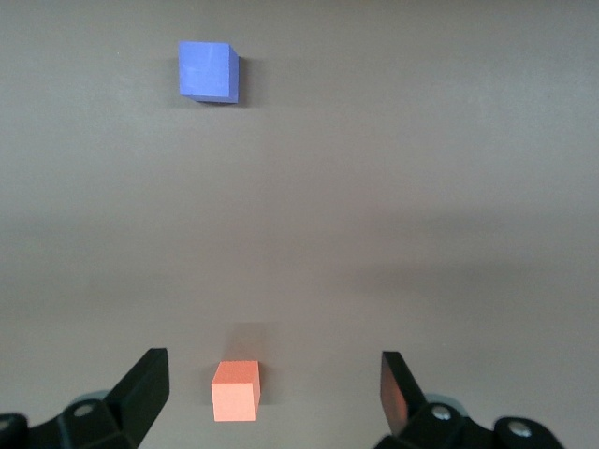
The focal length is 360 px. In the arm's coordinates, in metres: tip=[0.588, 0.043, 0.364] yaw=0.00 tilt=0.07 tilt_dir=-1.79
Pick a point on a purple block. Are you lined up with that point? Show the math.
Purple block: at (208, 72)
Spot straight below the gripper: (295, 220)
Offset right in the image ~ -0.099 m
Offset up in the image ~ 0.188 m
Image right, in the arm's axes = (cos(yaw), sin(yaw)) = (cos(0.00), sin(0.00)) = (1.000, 0.000)
Image up, in the arm's axes = (-sin(yaw), cos(yaw)) = (0.000, 1.000)
Move = offset right * image right + offset up * image up = -0.099 * (1.000, 0.000) + 0.188 * (0.000, 1.000) = (-0.099, 0.188) m
Target = tip + move = (0.588, 0.043) + (-0.099, 0.188) = (0.489, 0.231) m
Distance to move = sqrt((-0.099)**2 + 0.188**2) = 0.212 m
Lined up (within 0.02 m)? 0.212 >= 0.02, so no
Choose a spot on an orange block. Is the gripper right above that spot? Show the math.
Orange block: at (235, 391)
Spot straight below the gripper: (295, 220)
Offset right in the image ~ -0.089 m
Offset up in the image ~ -0.241 m
Image right, in the arm's axes = (cos(yaw), sin(yaw)) = (cos(0.00), sin(0.00)) = (1.000, 0.000)
Image up, in the arm's axes = (-sin(yaw), cos(yaw)) = (0.000, 1.000)
Move = offset right * image right + offset up * image up = -0.089 * (1.000, 0.000) + (-0.241) * (0.000, 1.000) = (-0.089, -0.241) m
Target = tip + move = (0.588, 0.043) + (-0.089, -0.241) = (0.499, -0.198) m
Distance to move = sqrt((-0.089)**2 + (-0.241)**2) = 0.257 m
Lined up (within 0.02 m)? 0.257 >= 0.02, so no
